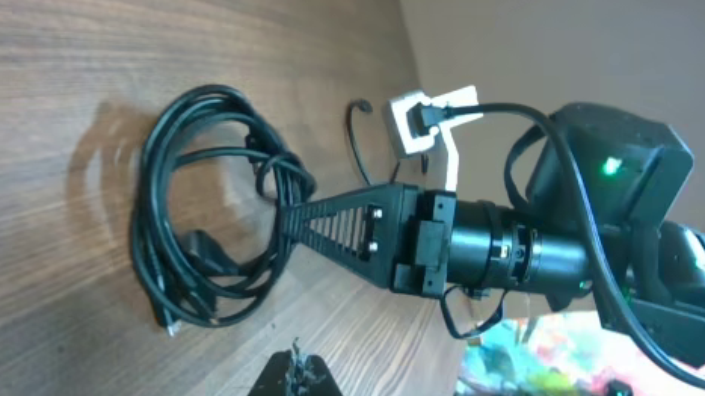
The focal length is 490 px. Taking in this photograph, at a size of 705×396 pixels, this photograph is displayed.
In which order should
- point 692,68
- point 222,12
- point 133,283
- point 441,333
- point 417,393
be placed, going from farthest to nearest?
point 692,68 → point 441,333 → point 417,393 → point 222,12 → point 133,283

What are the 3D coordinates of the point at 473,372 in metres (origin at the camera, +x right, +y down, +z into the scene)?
(0.618, 0.902, 2.587)

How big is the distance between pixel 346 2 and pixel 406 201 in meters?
0.428

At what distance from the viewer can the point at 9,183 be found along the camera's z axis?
18.9cm

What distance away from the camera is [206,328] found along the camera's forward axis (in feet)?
0.929

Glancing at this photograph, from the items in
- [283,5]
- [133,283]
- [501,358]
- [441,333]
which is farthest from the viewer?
[501,358]

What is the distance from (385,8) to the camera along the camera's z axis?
32.95 inches

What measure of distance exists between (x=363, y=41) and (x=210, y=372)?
52.1 centimetres

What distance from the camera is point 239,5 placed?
390mm

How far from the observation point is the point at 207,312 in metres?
0.267

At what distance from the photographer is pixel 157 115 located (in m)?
0.278

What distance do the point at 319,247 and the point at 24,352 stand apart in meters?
0.177

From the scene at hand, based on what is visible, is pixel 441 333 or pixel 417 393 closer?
pixel 417 393

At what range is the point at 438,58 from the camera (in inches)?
37.97

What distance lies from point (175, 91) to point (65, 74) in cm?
8.0

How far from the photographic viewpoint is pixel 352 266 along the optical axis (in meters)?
0.315

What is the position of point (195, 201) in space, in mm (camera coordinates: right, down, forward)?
(-97, 2, 296)

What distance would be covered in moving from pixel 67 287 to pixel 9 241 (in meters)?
0.032

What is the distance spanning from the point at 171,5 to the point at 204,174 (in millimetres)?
113

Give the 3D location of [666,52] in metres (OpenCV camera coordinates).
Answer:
(0.517, -0.241, 0.864)

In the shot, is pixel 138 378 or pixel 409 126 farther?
pixel 409 126

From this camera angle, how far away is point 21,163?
195 millimetres

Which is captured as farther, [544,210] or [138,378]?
[544,210]
